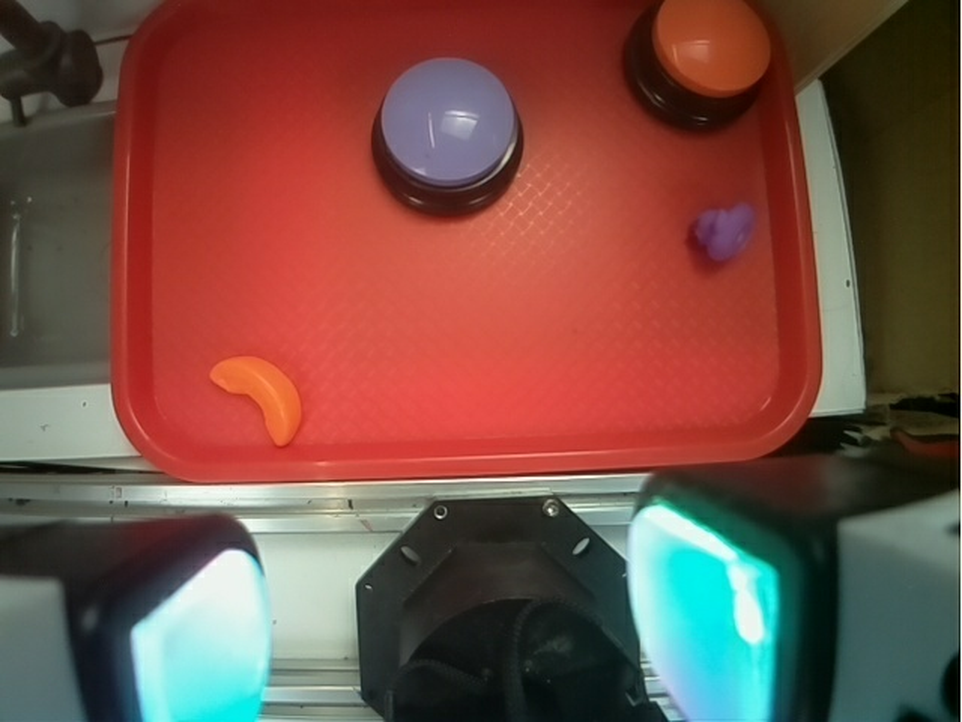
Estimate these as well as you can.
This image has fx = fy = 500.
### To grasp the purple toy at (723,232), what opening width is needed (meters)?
0.036 m

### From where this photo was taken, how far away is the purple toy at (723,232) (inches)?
11.5 in

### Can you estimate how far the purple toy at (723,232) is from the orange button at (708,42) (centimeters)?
11.3 cm

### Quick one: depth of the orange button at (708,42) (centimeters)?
27.7 cm

